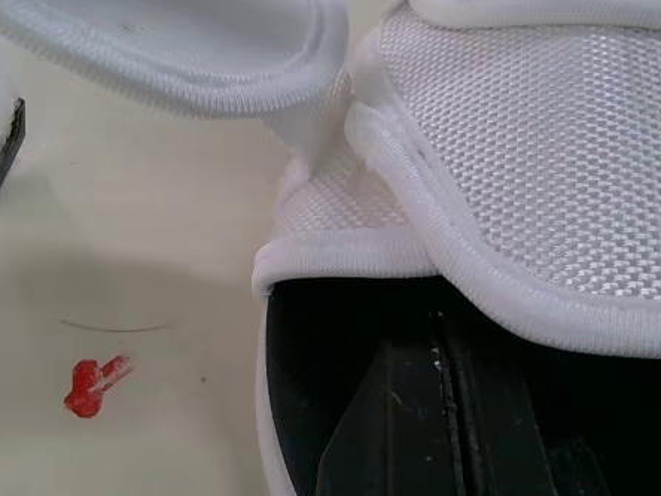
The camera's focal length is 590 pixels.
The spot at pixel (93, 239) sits 13.8 centimetres from the camera.
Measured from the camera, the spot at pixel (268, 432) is 10.0 centimetres away.
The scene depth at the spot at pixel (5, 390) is 11.1 centimetres.
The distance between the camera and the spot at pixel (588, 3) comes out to 9.0 centimetres.
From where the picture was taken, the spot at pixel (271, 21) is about 8.9 centimetres away.
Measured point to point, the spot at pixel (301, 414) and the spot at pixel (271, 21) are 6.0 centimetres apart.
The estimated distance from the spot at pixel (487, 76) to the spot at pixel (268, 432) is 6.8 centimetres.
